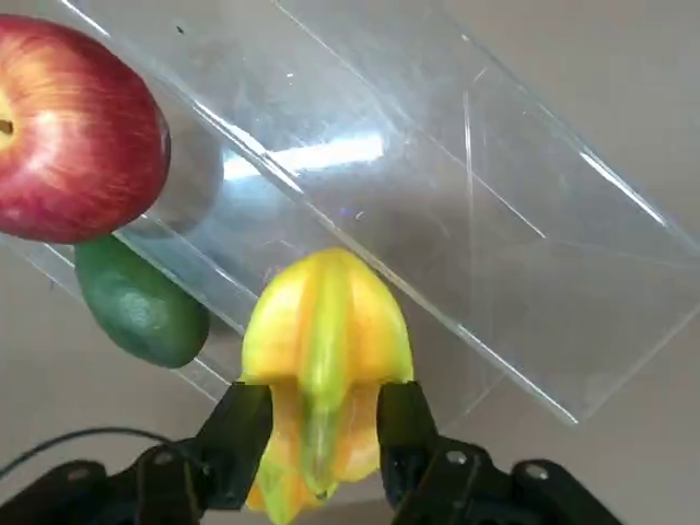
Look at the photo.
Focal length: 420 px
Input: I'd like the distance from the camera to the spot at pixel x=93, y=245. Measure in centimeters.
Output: 23.2 centimeters.
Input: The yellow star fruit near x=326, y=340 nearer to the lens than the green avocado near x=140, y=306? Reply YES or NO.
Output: YES.
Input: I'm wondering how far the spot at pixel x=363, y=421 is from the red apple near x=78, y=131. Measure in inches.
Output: 5.6 inches.
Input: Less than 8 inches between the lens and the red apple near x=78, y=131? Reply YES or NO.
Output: YES.
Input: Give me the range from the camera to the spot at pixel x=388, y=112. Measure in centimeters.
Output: 28.1 centimeters.
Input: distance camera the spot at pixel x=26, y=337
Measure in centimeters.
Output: 32.2 centimeters.
